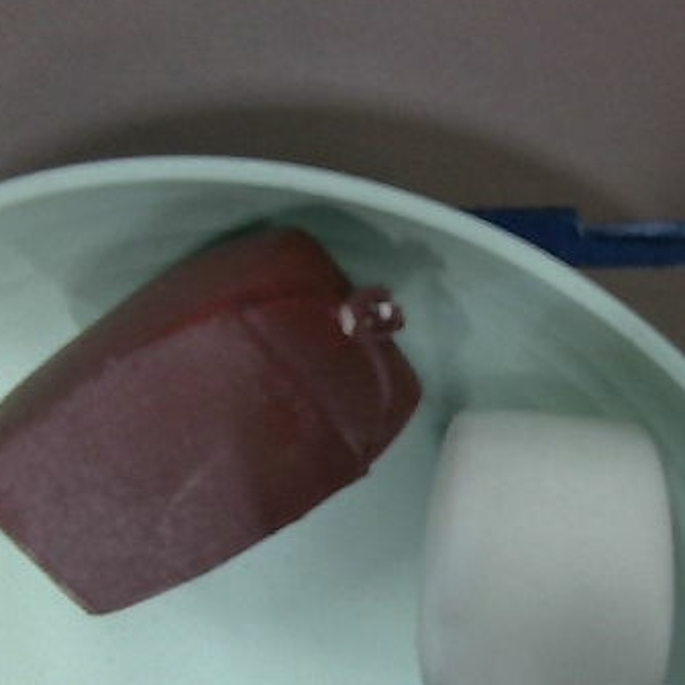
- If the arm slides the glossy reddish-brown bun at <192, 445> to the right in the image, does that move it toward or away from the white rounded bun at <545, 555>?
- toward
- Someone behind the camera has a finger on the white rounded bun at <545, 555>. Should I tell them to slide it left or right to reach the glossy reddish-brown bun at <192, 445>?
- left
